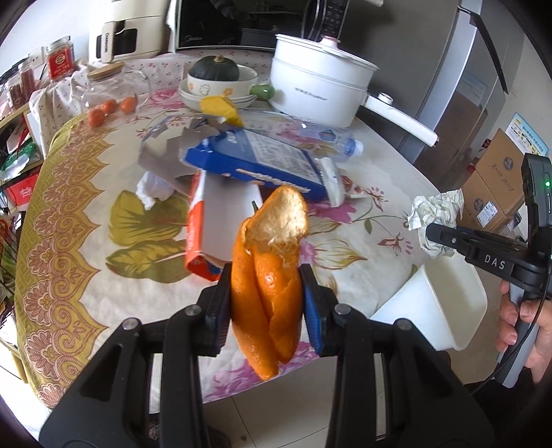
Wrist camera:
Q1. I'm trying to tell which is farther from the camera, the yellow scrap at (220, 108) or the squash at (217, 78).
A1. the squash

Q2. The orange peel at (271, 275) is how far from the camera (millimetres)? A rough figure will do. Say it as you would aloud.
A2. ninety-seven millimetres

Q3. I'm checking: the white pot at (317, 92) further than 200 millimetres from the camera?
A3. yep

Q4. What distance separates the surface at (357, 216) from the orange peel at (271, 275) (millimetres)? A rough figure will do. Say it as you would aloud.
A4. two hundred ten millimetres

Q5. Quick one: the orange-red packet at (196, 227) or the blue carton at (255, 160), which is farther out from the camera?
A5. the blue carton

Q6. closest to cam between the white bin at (438, 304) and the white tissue wad at (151, 190)?
A6. the white tissue wad

Q7. Of the surface at (131, 81) and the surface at (247, 384), which has the smaller depth?
A7. the surface at (247, 384)

